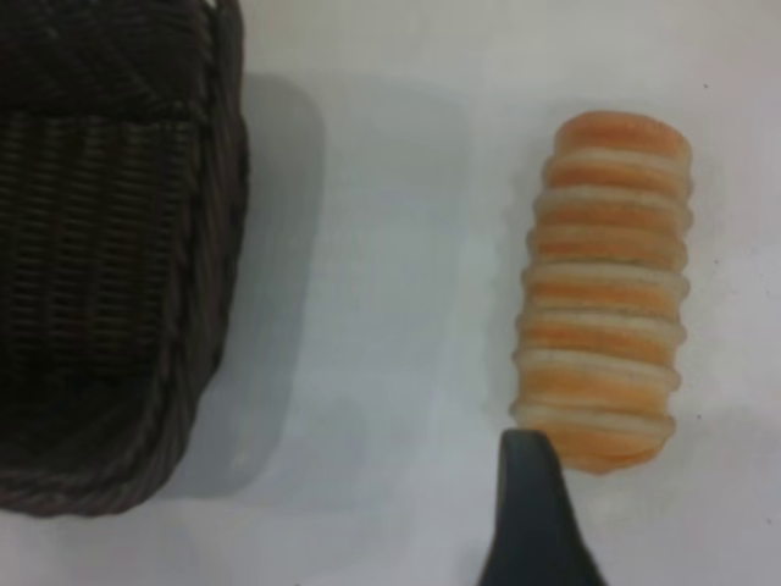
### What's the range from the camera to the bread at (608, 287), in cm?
27.9

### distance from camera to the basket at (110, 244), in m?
0.356

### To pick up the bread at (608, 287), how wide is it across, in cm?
6.0

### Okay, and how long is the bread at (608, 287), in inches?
5.6

